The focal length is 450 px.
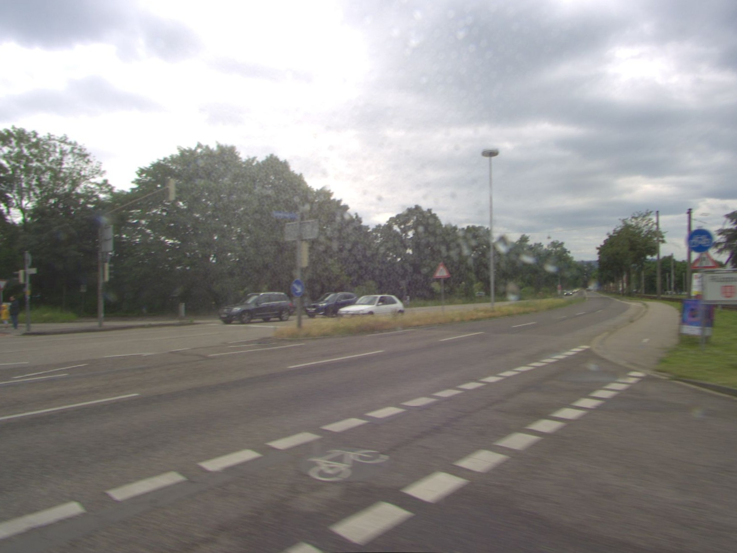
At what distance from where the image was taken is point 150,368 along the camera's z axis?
28.2 feet

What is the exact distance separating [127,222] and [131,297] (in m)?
6.13

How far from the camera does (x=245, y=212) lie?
3703 centimetres

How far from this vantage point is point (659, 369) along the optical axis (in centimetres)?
787

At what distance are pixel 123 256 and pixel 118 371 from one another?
112ft

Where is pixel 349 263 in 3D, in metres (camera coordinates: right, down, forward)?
(-1.81, -1.25, 45.45)

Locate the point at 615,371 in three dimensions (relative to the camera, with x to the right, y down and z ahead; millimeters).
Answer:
(4340, 1601, 7767)

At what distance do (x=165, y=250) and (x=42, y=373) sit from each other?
28461 mm

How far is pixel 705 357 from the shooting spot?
8.81 metres

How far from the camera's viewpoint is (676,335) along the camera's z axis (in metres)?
13.3

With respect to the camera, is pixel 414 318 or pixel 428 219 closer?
pixel 414 318

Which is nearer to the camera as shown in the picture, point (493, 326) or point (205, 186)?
point (493, 326)

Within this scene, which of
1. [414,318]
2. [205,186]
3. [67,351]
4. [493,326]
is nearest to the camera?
[67,351]

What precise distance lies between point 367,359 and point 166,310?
110 feet

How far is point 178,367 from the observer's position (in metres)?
8.77

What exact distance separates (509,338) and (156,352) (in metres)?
9.58

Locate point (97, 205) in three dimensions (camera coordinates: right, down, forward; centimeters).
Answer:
(-2304, -580, 3946)

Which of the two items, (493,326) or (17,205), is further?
(17,205)

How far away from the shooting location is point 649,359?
30.1ft

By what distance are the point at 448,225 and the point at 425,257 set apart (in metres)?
8.50

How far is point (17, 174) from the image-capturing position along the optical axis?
3735cm

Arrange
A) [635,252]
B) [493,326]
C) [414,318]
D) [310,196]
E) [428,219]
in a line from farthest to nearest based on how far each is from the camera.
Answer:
[635,252], [428,219], [310,196], [414,318], [493,326]

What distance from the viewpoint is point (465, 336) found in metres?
14.3
